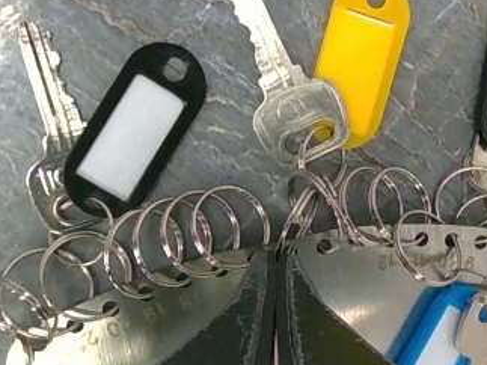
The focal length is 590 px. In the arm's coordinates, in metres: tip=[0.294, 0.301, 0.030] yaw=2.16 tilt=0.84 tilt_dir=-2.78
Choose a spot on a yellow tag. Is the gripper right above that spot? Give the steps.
Yellow tag: at (370, 17)
Going straight down, the gripper lands at: (265, 257)
Error right in the picture ≈ 0.029 m
Error up in the picture ≈ 0.066 m
Picture right, in the arm's axes = (cos(yaw), sin(yaw)) = (cos(2.16), sin(2.16)) = (-0.556, 0.831)
Picture up, in the arm's axes = (-sin(yaw), cos(yaw)) = (-0.831, -0.556)
Move = error right · picture right + error up · picture up = 0.029 · (-0.556, 0.831) + 0.066 · (-0.831, -0.556) = (-0.071, -0.013) m
Goal = tip + move = (0.294, 0.301) + (-0.071, -0.013) = (0.223, 0.288) m
Distance to move = √((-0.071)² + (-0.013)²) = 0.072 m
Lined up (within 0.02 m)? 0.072 ≥ 0.02, so no
